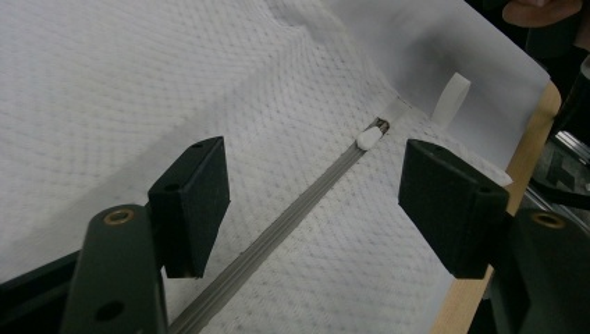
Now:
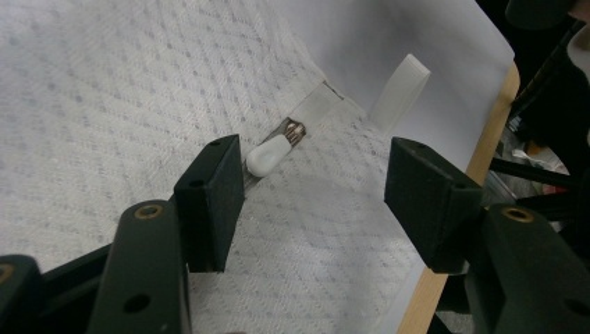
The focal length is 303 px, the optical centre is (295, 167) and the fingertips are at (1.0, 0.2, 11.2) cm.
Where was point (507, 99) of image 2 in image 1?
[548, 113]
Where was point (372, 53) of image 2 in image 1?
[429, 77]
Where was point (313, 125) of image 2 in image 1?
[394, 123]
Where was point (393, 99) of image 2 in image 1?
[448, 104]
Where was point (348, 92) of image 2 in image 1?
[414, 103]
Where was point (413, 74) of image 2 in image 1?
[459, 85]
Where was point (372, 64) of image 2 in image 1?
[431, 83]
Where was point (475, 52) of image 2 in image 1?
[512, 77]
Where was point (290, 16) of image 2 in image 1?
[374, 56]
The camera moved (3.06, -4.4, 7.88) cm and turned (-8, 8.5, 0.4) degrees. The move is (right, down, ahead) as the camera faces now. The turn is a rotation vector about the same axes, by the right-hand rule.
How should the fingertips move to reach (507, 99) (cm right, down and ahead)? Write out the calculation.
Match in image 1: (548, 113)
Lens distortion: small
Corrected for the turn = (548, 113) rotated by (8, -8.5, -0.4) degrees = (486, 74)
Disparity in y = 74 - 99 = -25 px
Pixels from centre = 74 - 167 = -93 px
Depth = (focal length · move down - pixels from centre · move ahead) / disparity = (303 · (-4.4) - (-93) · 7.88) / (-25) = (-1333.2 - (-732.84)) / (-25) = -600.36 / (-25) = 24.0 cm
Right of the camera ≈ 17.0 cm
Down from the camera ≈ -5.4 cm
From the fingertips = (right, down, depth) - fingertips = (17.0, -5.4, 24.0) - (1.0, 0.2, 11.2) = (16.0, -5.6, 12.8) cm
Between the fingers? no
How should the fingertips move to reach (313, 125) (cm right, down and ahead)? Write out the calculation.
Match in image 1: (394, 123)
Lens distortion: small
Corrected for the turn = (394, 123) rotated by (8, -8.5, -0.4) degrees = (348, 80)
Disparity in y = 80 - 125 = -45 px
Pixels from centre = 80 - 167 = -87 px
Depth = (focal length · move down - pixels from centre · move ahead) / disparity = (303 · (-4.4) - (-87) · 7.88) / (-45) = (-1333.2 - (-685.56)) / (-45) = -647.64 / (-45) = 14.4 cm
Right of the camera = (x - centre x) · depth / focal length = (313 - 295) · 14.4 / 303 = 0.9 cm
Down from the camera = (y - centre y) · depth / focal length = (125 - 167) · 14.4 / 303 = -2.0 cm
From the fingertips = (right, down, depth) - fingertips = (0.9, -2.0, 14.4) - (1.0, 0.2, 11.2) = (-0.1, -2.2, 3.2) cm
Between the fingers? no
